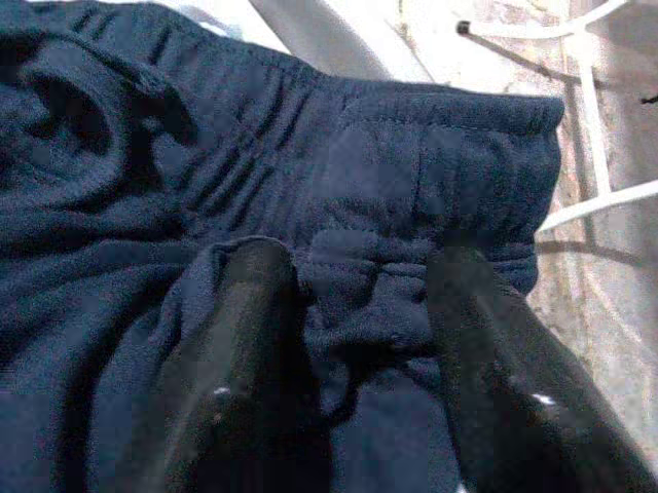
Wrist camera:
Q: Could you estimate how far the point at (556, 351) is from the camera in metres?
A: 0.061m
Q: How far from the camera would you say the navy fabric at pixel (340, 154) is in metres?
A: 0.100m
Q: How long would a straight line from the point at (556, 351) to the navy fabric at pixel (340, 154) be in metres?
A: 0.063m
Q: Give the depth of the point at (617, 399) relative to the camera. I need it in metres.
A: 0.748m
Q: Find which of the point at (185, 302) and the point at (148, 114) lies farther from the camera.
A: the point at (148, 114)
